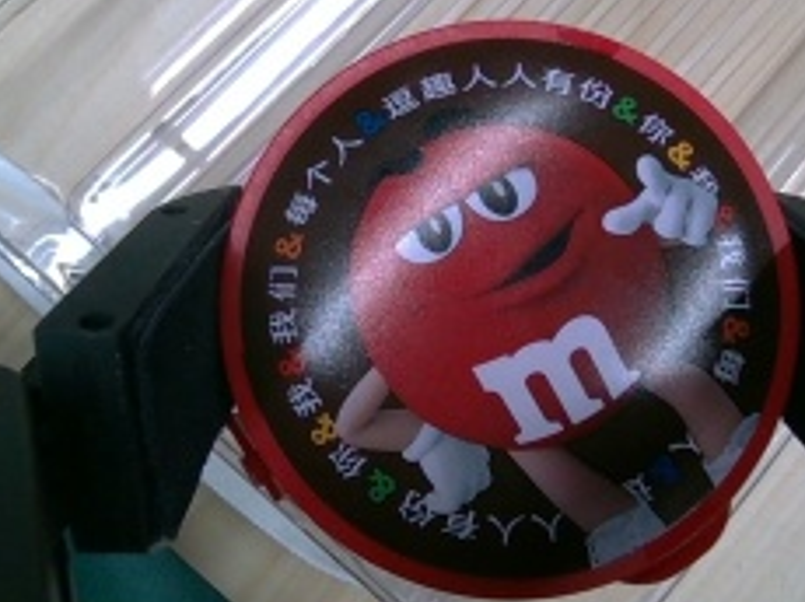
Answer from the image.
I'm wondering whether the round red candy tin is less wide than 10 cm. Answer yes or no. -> Yes
